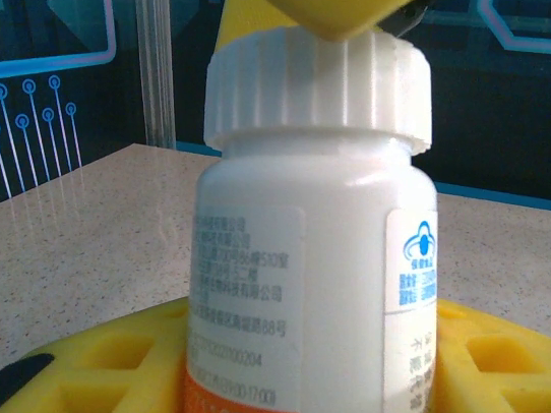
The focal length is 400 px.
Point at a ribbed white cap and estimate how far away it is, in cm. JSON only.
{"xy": [280, 77], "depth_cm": 5.6}
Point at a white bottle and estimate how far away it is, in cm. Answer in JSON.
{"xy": [312, 301], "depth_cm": 5.1}
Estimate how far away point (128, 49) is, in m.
0.631
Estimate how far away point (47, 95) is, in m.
0.501
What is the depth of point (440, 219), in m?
0.494
